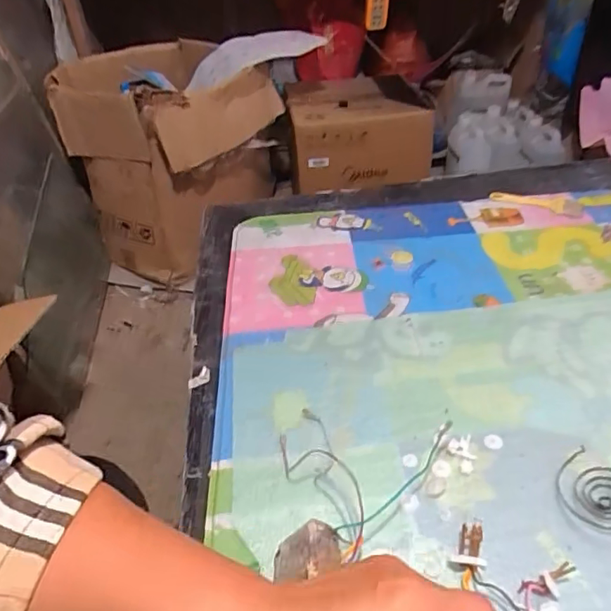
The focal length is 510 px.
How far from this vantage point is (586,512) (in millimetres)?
494

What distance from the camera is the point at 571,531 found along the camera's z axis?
19.12 inches

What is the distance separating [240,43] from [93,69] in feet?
1.119

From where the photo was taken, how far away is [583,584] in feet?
1.472

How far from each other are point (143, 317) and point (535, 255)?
2.800 ft

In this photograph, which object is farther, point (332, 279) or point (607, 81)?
point (607, 81)

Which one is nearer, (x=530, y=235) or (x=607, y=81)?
(x=530, y=235)

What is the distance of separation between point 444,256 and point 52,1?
1.157 metres

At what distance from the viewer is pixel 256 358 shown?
69.5 centimetres

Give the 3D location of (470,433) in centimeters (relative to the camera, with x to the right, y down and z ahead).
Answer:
(18.7, 14.4, 57.1)

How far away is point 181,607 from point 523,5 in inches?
64.73

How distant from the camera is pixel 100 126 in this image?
1.056 meters

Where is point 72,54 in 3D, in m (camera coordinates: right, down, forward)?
(-0.571, -0.620, 1.276)

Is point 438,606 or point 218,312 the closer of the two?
point 438,606

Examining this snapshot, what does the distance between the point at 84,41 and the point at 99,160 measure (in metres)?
0.344

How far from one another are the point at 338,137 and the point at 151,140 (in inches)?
17.63

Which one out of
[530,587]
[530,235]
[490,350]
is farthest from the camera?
[530,235]

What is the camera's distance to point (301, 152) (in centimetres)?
124.8

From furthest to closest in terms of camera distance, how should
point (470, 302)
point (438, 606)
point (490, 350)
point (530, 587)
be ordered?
point (470, 302), point (490, 350), point (530, 587), point (438, 606)

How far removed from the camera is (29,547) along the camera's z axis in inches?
11.09

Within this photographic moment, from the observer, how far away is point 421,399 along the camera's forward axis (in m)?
0.625

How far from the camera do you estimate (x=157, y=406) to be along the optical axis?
41.74 inches

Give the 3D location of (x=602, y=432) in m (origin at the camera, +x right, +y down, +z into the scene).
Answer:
(0.338, 0.144, 0.560)
